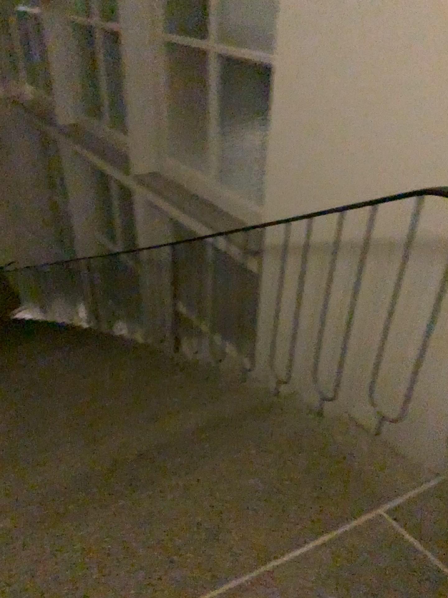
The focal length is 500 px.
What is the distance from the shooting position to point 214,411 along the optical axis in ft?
7.35

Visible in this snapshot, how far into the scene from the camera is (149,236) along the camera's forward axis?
4.17 m

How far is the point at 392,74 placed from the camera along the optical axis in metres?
1.78

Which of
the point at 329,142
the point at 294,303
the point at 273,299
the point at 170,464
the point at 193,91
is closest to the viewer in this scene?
the point at 170,464

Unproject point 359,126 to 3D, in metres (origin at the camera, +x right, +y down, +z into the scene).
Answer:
(0.54, -0.65, 1.95)

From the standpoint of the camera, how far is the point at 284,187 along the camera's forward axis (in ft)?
7.93

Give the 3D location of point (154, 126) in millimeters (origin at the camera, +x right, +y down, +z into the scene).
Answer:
(-521, -1255, 3756)

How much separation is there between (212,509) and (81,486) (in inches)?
20.8

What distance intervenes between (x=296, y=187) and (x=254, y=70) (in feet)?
2.57

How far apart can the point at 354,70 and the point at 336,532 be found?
1.62 meters

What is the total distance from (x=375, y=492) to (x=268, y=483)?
338 millimetres

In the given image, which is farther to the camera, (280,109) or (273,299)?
(273,299)

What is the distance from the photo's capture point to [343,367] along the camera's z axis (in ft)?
7.97

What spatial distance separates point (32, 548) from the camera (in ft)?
4.66

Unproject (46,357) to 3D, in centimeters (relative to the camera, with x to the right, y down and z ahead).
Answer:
(-156, 57, 441)

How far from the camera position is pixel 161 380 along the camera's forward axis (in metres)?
2.91

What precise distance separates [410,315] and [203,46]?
200 cm

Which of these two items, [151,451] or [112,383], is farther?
[112,383]

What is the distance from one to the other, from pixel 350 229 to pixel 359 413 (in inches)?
36.5

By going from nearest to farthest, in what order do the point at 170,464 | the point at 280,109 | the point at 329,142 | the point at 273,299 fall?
the point at 170,464, the point at 329,142, the point at 280,109, the point at 273,299

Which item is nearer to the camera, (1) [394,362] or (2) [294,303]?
(1) [394,362]

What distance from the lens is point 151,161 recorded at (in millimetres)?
3828

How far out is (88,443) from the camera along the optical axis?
2131 millimetres
